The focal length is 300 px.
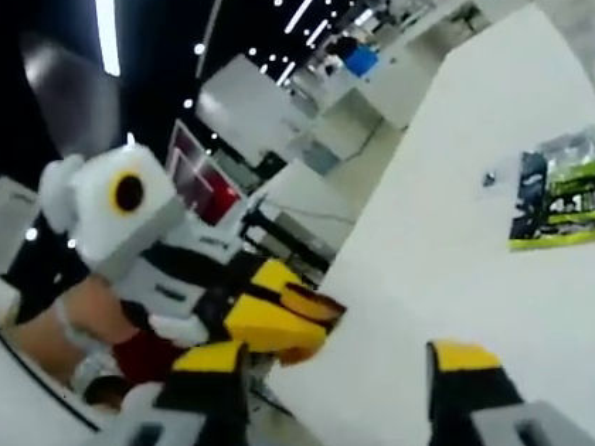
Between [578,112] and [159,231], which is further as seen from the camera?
[578,112]

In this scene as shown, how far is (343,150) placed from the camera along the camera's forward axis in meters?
3.853

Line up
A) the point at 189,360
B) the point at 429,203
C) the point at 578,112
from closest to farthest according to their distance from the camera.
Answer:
the point at 189,360 → the point at 578,112 → the point at 429,203

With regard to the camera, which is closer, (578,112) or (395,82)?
(578,112)

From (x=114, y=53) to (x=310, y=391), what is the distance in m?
2.687

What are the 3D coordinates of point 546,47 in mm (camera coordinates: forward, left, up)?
(352, -480, 353)

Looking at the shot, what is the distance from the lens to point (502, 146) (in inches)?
13.42

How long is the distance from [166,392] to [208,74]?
5273 mm

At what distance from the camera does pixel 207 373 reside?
8.7cm

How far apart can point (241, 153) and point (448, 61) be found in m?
4.445

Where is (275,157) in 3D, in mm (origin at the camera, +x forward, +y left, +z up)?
(4731, 367, 1050)

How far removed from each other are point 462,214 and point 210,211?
2.011 feet

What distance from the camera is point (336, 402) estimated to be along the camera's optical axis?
12.19 inches

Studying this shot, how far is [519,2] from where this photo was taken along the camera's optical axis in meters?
1.128

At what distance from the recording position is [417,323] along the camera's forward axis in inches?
11.59

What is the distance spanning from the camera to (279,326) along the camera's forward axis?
0.143 m

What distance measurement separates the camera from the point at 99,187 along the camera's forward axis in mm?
148

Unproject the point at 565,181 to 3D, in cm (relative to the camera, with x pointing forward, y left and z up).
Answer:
(20.9, -27.2, 4.1)

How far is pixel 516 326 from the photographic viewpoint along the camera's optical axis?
18.7 cm

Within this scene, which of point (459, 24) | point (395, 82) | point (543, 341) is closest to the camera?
point (543, 341)

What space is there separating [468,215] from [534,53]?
0.428 metres

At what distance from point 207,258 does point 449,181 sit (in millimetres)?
377
